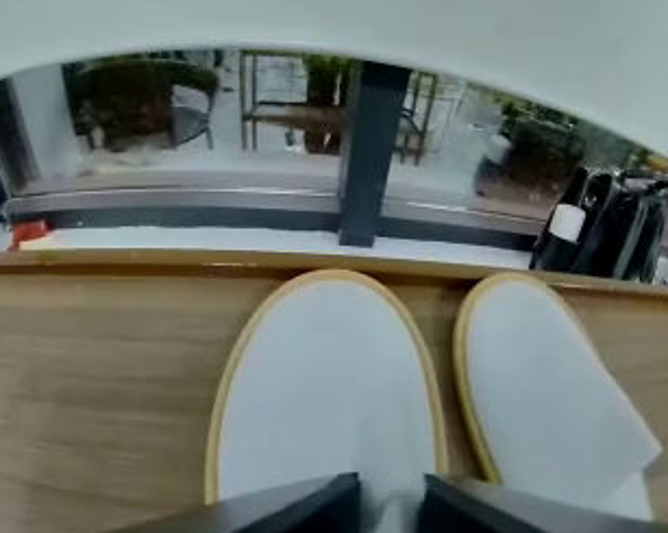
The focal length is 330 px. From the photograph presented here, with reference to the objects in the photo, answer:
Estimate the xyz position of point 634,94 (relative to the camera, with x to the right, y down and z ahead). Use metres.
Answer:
(0.517, -0.337, 0.422)

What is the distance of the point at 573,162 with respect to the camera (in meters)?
0.818

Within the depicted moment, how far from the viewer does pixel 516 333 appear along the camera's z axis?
0.158 meters

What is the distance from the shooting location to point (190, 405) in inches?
5.86

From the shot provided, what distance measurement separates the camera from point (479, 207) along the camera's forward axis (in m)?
0.828

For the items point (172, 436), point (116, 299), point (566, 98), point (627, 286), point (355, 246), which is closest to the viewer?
point (172, 436)

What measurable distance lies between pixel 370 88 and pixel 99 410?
53.8cm

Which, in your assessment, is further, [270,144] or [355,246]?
[270,144]

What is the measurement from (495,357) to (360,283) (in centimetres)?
8.3

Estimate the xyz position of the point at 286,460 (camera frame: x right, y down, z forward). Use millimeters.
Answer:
(-23, 82, 127)

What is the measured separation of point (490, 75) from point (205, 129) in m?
0.715

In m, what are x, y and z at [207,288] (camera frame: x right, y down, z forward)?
(-0.077, 0.012, 0.199)

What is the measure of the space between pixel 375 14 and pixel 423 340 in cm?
45.0

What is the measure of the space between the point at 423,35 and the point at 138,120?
2.607ft

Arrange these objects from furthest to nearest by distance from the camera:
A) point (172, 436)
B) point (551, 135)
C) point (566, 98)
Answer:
1. point (551, 135)
2. point (566, 98)
3. point (172, 436)

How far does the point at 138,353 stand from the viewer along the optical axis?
172mm

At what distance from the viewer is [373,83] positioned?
501mm

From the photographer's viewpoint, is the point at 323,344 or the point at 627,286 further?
the point at 627,286

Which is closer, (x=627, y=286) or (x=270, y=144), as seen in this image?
(x=627, y=286)

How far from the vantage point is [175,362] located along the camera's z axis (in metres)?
0.161

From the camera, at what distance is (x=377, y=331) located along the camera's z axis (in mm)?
159

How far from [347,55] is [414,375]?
1.499 ft

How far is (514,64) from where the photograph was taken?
1.399ft
